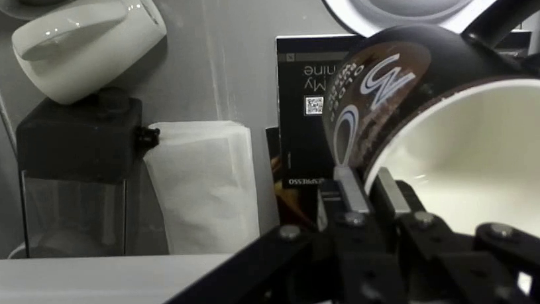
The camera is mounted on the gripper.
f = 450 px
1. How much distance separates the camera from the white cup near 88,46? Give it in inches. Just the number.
13.4
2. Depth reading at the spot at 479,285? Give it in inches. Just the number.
3.6
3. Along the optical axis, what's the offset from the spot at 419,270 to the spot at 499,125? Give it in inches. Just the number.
3.3
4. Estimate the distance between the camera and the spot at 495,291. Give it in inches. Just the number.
3.5
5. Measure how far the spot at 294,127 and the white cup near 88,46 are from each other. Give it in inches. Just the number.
7.3
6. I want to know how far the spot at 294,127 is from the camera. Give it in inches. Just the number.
16.5
